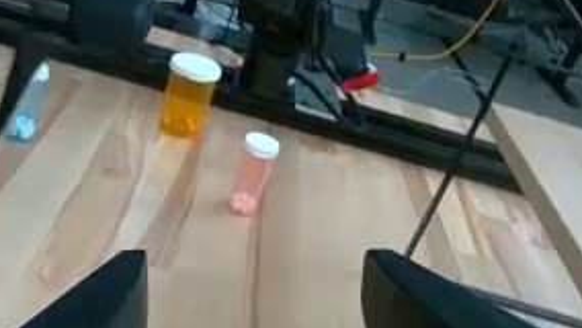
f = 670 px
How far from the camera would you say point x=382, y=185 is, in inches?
25.6 inches

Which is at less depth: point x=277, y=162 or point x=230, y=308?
point x=230, y=308

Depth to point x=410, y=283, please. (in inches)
3.7 inches

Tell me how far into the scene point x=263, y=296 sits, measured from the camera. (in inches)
17.5 inches

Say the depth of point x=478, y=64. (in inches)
161.2 inches

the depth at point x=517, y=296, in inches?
21.5 inches

